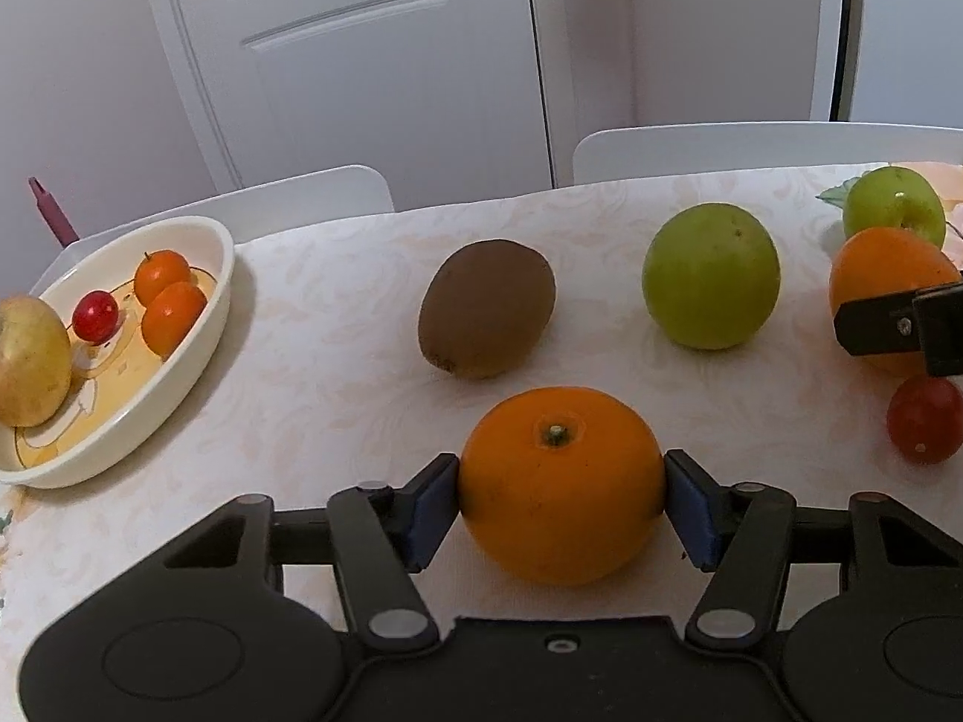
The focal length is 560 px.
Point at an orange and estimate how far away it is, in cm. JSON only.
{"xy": [561, 485], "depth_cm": 12.3}
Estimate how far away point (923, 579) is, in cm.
6.2
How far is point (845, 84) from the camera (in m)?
0.34
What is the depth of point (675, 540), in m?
0.16
